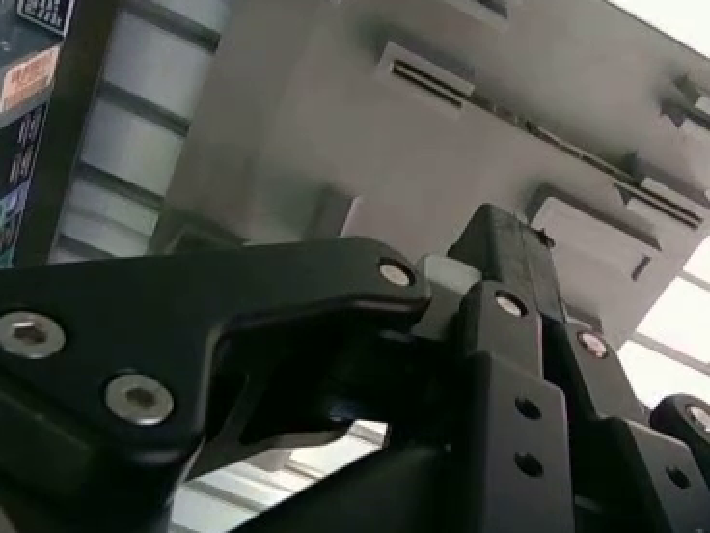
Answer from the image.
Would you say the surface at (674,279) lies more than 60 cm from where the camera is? no
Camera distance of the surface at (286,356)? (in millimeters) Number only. 105
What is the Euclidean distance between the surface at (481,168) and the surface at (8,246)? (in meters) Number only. 0.204
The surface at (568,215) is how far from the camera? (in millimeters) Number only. 310
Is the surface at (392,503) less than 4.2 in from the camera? yes
